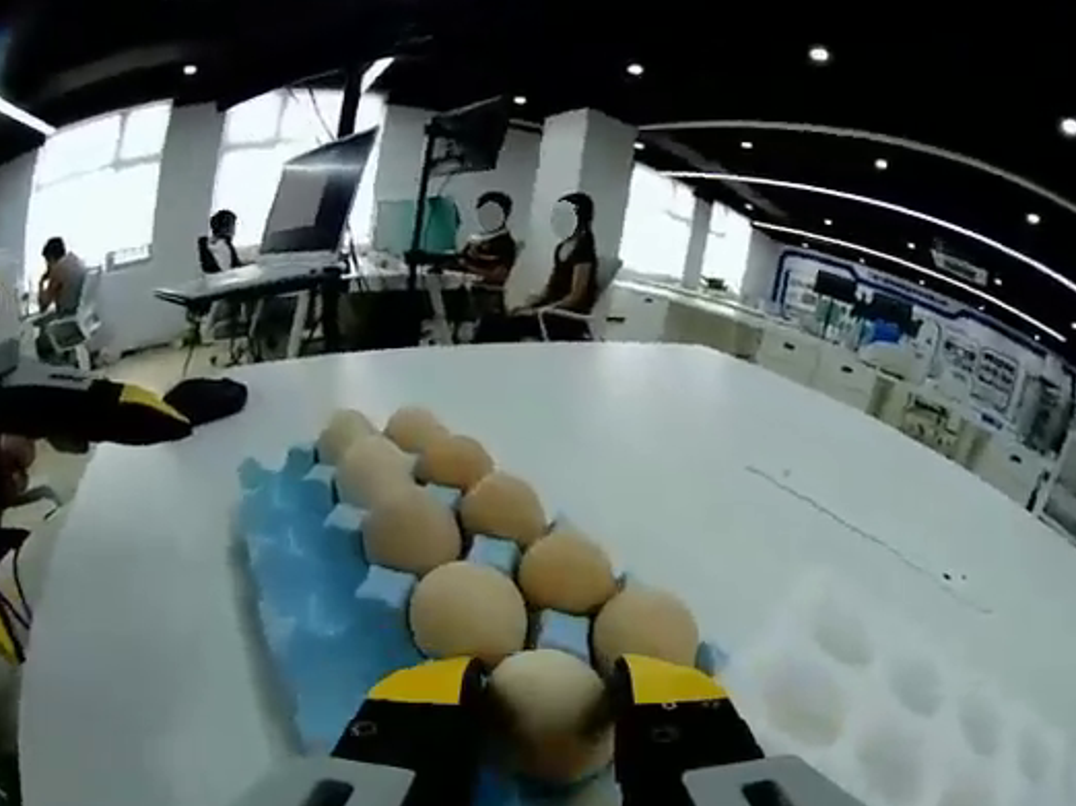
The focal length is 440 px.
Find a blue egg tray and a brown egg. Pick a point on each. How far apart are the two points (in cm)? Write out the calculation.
Blue egg tray: at (330, 609), depth ≈ 14.3 cm
Brown egg: at (565, 574), depth ≈ 16.0 cm
Gap across the image ≈ 9.0 cm
Depth gap = 16.0 - 14.3 = 1.7 cm
Total distance = √(gap across the image² + depth gap²) = √(9.0² + 1.7²) = 9.2 cm
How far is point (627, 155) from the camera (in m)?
3.84
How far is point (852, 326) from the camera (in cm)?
425.0
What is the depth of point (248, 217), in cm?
293.9
